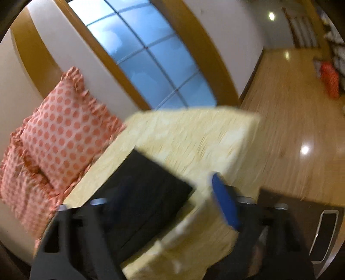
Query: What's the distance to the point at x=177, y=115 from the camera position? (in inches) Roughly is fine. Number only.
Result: 11
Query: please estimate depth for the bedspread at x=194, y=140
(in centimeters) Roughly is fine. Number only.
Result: 19
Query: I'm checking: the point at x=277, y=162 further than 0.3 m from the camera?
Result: Yep.
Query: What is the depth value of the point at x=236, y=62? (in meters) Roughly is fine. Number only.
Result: 1.32
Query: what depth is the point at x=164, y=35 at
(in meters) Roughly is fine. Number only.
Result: 1.05
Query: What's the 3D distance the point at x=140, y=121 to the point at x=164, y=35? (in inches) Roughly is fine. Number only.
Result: 47
